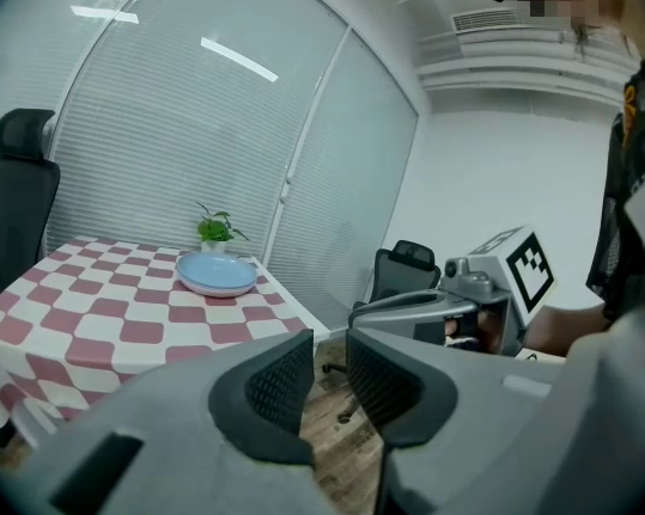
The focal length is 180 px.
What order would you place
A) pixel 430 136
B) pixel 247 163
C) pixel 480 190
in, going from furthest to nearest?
pixel 430 136
pixel 480 190
pixel 247 163

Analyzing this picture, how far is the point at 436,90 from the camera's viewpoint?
123.2cm

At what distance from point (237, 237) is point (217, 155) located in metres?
0.396

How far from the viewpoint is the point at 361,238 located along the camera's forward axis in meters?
1.456

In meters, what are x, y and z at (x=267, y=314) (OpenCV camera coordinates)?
(-0.150, 0.158, 0.478)

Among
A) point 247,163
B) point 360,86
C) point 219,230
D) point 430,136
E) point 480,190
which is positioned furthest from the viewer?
point 430,136

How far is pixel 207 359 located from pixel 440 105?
2522mm

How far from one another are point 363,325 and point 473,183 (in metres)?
1.816

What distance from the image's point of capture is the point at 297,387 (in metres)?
0.090

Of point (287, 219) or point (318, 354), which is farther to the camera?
point (318, 354)

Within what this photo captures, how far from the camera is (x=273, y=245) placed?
3.241ft

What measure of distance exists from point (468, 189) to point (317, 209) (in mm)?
1347

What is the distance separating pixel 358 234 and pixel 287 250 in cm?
62.6

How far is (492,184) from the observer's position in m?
1.119

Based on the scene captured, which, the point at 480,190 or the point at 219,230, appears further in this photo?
the point at 480,190

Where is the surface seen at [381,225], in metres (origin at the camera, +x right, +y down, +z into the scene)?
(0.534, -0.291, 1.574)

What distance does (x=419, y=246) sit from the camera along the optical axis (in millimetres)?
1282

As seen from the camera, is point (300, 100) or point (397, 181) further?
point (397, 181)

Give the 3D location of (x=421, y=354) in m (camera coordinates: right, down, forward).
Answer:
(0.046, 0.046, 0.073)

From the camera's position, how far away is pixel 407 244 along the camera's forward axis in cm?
131.8

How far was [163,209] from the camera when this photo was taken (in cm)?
60.3

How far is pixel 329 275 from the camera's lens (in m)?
1.369

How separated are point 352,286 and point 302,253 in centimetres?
67.6
